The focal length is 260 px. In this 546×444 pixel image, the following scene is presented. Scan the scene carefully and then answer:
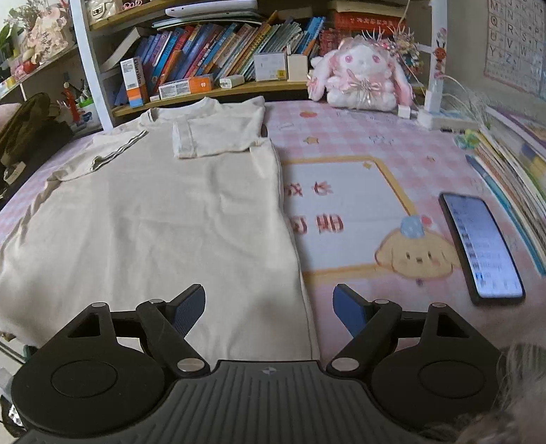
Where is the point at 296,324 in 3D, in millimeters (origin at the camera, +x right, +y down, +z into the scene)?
(18, 78, 188)

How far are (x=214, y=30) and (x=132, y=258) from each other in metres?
0.615

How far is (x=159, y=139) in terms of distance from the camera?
1.570ft

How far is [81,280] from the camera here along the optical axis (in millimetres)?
223

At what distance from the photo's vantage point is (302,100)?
595 mm

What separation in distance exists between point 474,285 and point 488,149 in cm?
26.6

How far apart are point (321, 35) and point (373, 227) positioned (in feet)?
1.853

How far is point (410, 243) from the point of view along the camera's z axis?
0.241 m

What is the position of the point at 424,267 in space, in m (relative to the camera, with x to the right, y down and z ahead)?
(0.143, 0.043, 0.217)

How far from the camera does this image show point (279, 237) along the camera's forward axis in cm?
24.9

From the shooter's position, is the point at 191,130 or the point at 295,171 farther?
the point at 191,130

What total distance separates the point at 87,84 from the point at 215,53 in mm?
520

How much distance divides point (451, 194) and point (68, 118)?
1068mm

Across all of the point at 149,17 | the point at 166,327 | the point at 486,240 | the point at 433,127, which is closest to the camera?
the point at 166,327

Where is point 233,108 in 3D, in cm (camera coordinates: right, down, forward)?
(-8.5, -24.6, 52.9)

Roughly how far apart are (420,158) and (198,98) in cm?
53.9

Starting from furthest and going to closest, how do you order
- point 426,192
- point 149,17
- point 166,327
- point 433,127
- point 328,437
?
point 149,17, point 433,127, point 426,192, point 166,327, point 328,437

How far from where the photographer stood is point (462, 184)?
1.013 feet

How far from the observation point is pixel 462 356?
49mm

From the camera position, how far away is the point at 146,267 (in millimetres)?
235

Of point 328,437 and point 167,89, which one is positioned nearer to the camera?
point 328,437

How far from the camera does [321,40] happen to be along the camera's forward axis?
555 millimetres

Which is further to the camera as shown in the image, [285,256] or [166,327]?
[285,256]
